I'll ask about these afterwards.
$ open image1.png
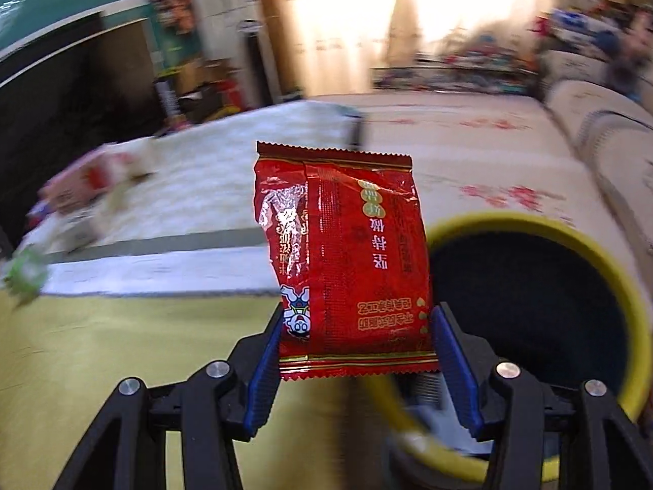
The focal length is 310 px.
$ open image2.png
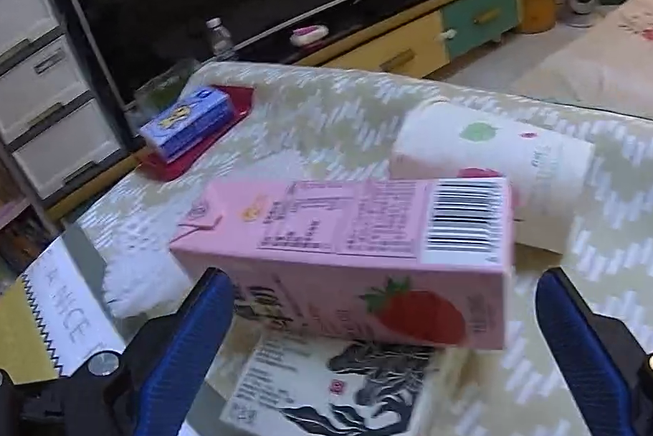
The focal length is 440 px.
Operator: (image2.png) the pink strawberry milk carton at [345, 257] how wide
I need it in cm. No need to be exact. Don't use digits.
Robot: Six centimetres.
